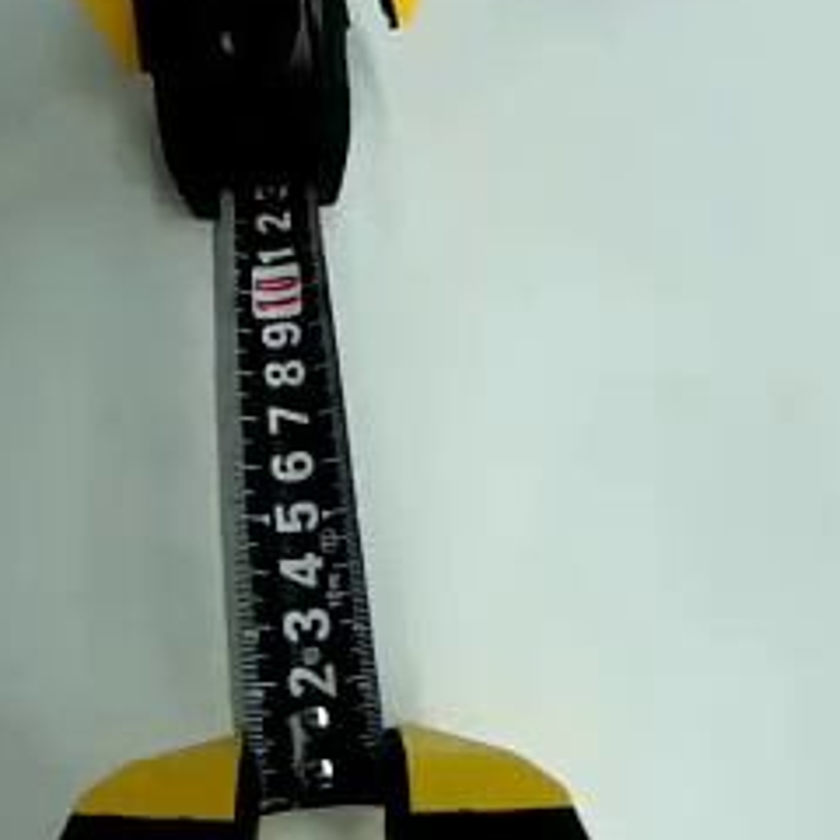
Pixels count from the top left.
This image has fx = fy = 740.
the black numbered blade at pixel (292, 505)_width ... 2.3 centimetres.
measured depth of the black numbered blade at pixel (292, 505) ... 13.3 centimetres.
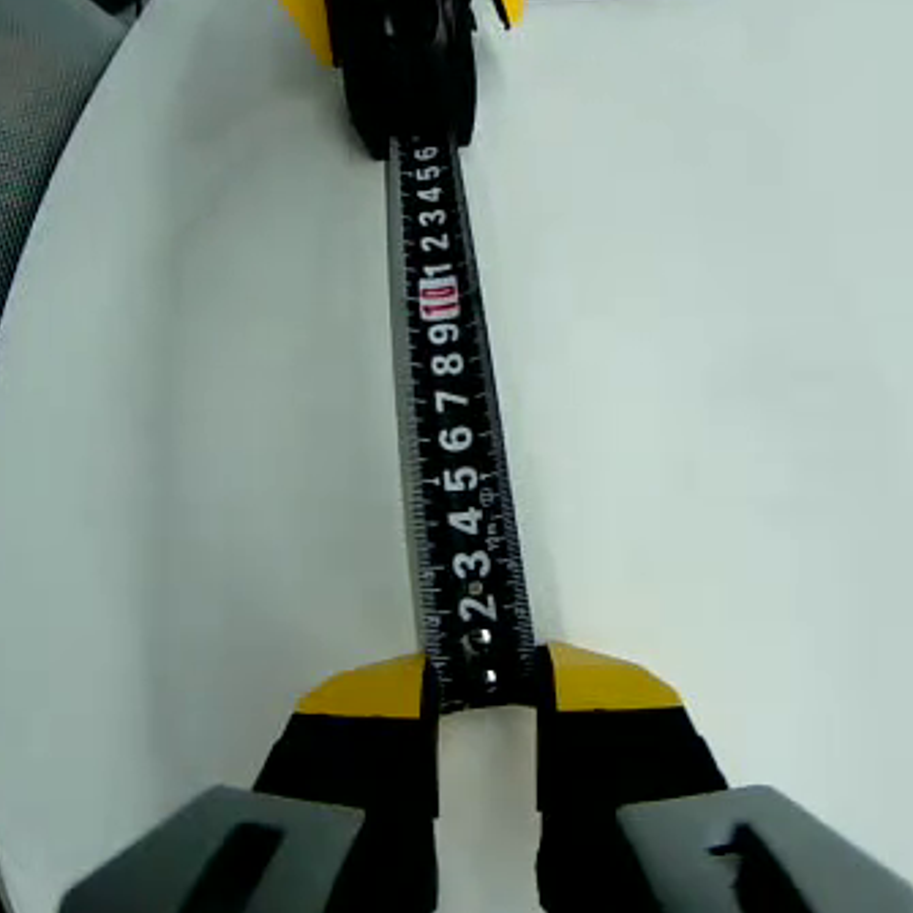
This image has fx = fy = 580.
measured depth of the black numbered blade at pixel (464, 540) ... 12.5 centimetres.
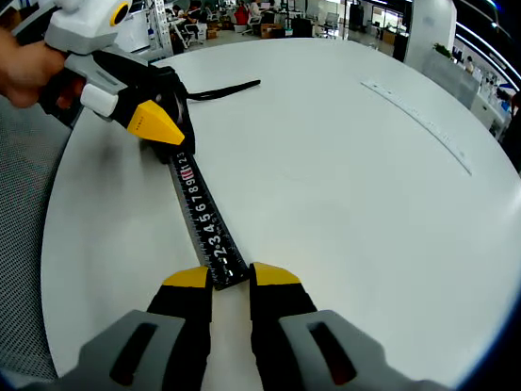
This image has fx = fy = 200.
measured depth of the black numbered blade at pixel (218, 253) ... 11.8 centimetres.
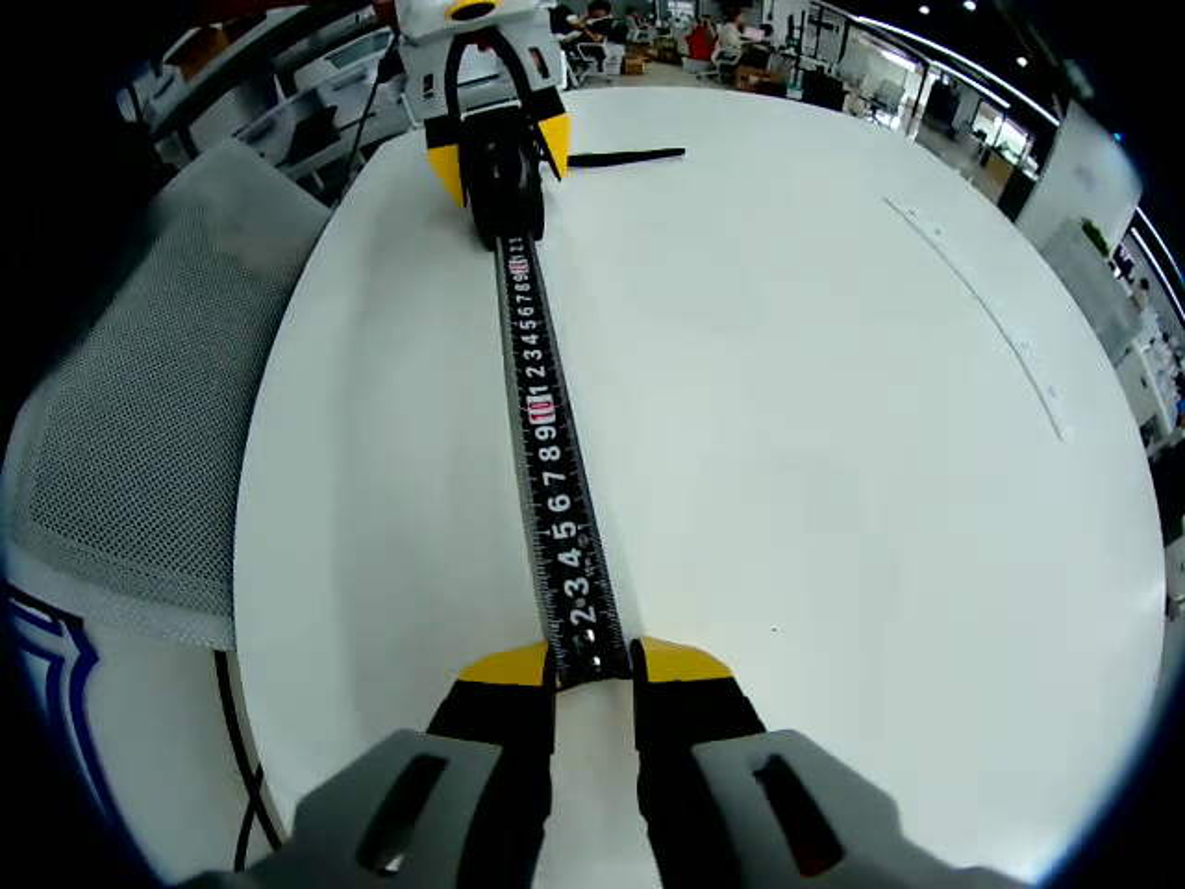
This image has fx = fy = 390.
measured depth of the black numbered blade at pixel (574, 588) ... 12.2 centimetres.
